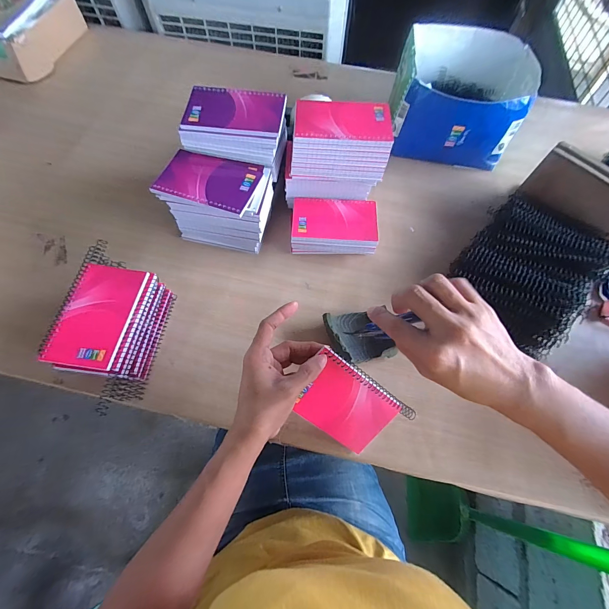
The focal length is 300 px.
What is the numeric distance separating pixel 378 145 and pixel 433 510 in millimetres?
1264

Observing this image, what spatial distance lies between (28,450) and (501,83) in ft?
6.38

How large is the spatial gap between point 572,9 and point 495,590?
2065 mm

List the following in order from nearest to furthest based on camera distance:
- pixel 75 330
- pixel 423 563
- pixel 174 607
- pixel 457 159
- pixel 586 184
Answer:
1. pixel 174 607
2. pixel 75 330
3. pixel 586 184
4. pixel 457 159
5. pixel 423 563

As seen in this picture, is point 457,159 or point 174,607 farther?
point 457,159

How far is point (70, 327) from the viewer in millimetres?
365

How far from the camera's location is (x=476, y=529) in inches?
41.84

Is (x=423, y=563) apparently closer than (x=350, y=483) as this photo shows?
No

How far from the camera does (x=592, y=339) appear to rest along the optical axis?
453 millimetres

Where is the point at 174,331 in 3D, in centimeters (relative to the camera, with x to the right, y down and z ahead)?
(-18.8, 3.9, 44.0)

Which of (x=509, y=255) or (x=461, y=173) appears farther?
(x=461, y=173)

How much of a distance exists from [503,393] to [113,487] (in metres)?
1.45

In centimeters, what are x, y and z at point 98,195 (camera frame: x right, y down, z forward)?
(-38.5, -20.4, 56.8)

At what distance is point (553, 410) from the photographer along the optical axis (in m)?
0.23

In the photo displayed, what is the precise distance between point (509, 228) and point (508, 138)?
204 mm

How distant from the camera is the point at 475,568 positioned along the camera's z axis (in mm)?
1015

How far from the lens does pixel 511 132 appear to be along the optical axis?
53.2 centimetres

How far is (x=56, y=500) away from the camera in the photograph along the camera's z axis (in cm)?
115.5

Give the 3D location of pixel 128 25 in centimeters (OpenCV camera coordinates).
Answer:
(-47.6, -75.5, 82.2)

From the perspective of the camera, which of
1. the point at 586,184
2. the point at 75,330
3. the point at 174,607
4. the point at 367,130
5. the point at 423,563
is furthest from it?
the point at 423,563

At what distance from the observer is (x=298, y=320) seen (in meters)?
0.46

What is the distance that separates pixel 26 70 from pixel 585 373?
4.011ft

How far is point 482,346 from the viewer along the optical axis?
23.2 centimetres
